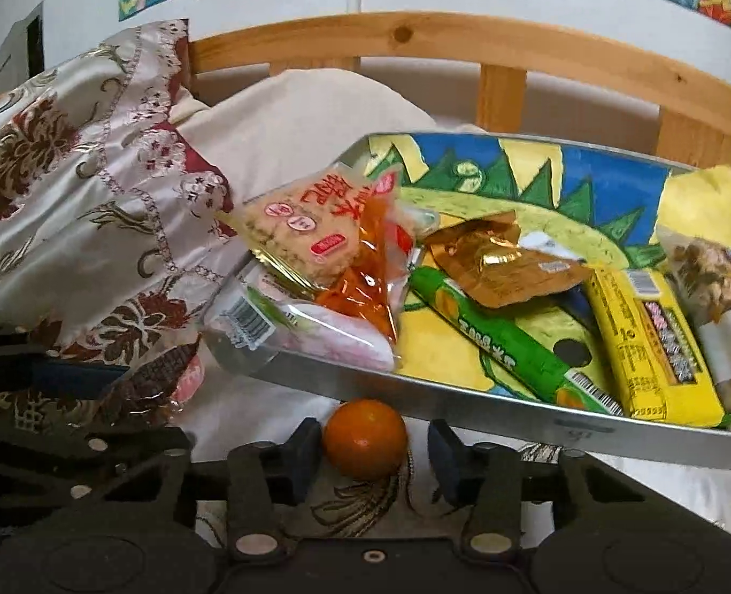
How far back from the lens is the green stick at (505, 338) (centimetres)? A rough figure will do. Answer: 17
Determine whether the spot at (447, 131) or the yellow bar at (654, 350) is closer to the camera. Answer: yellow bar at (654, 350)
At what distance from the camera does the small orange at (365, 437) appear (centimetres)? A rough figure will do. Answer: 14
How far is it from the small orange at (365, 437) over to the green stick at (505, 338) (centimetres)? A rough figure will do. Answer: 8
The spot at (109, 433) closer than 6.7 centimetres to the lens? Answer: no
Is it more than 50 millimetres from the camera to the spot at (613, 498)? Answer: yes
